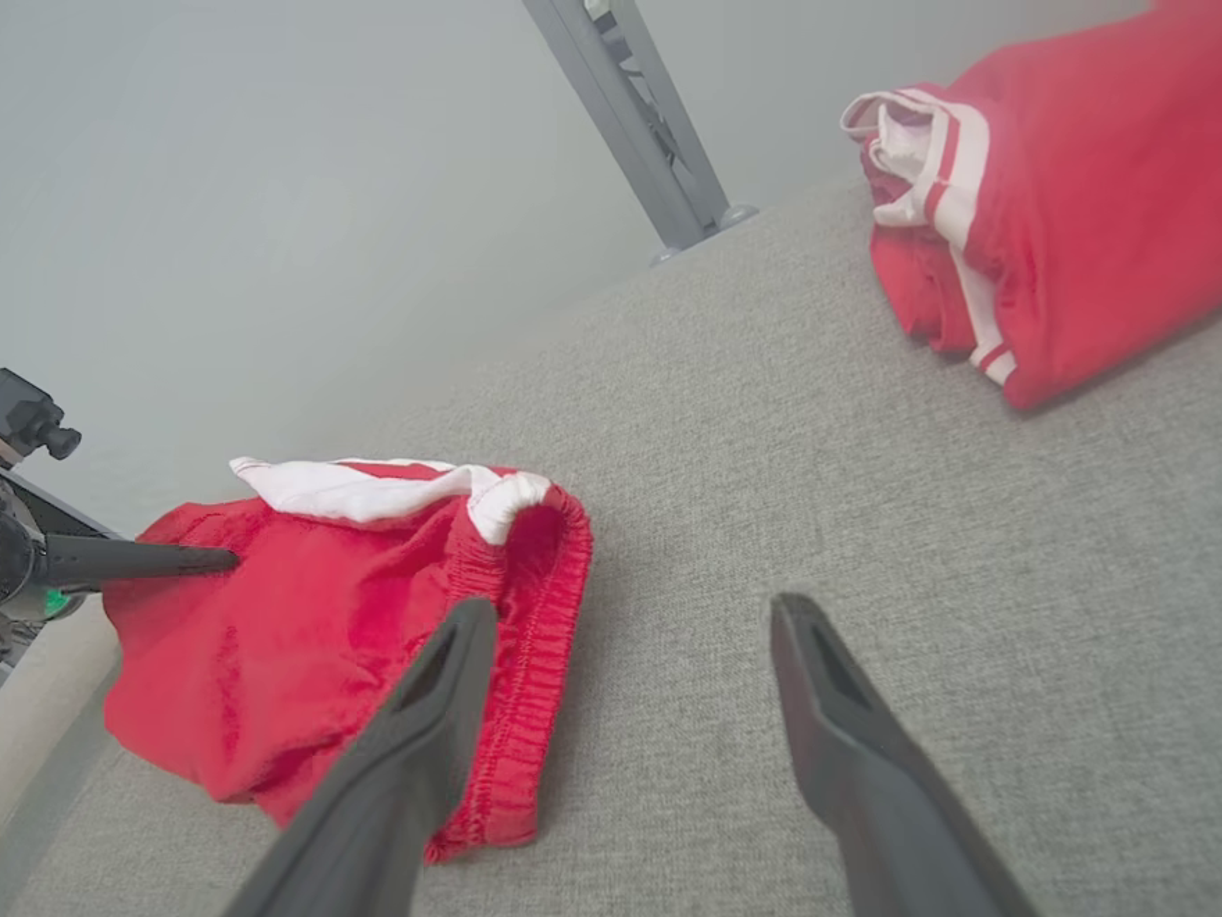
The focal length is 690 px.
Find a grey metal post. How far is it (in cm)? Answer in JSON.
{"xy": [638, 117], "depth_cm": 54.2}
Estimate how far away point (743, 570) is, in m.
0.18
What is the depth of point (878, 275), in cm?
23.0
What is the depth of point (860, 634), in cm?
15.6
